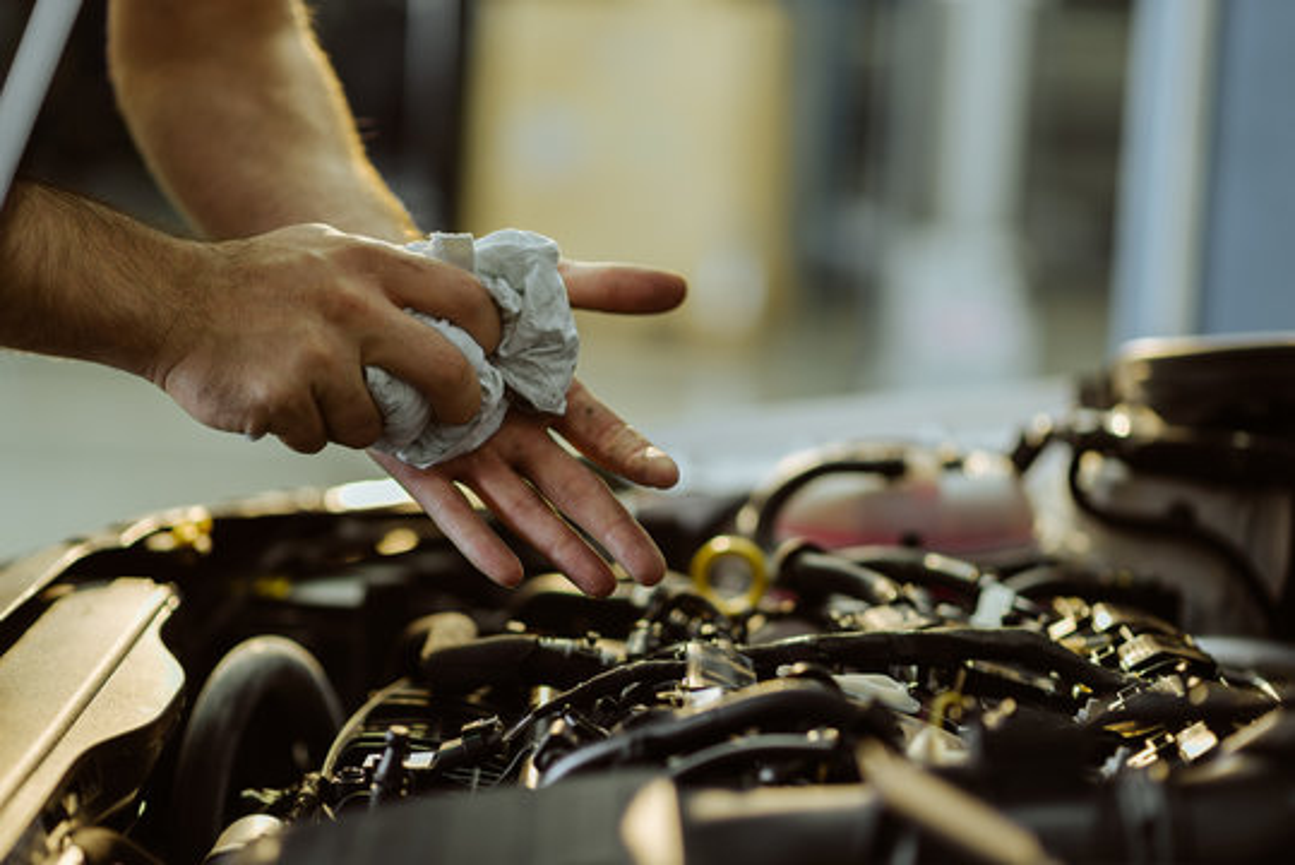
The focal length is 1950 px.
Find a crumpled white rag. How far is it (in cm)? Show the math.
Pixel: (510, 364)
Endpoints: (414, 464), (553, 243)
Span in pixels = sqrt((553 - 414)^2 + (464 - 243)^2) = 261 px
Real span ≈ 12.0 cm
Distance = focal length * real span / span in pixels = 1950 * 12.0 / 261 = 89.7 cm
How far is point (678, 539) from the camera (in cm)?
125.2
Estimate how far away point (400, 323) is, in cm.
83.7
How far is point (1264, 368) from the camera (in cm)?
116.3
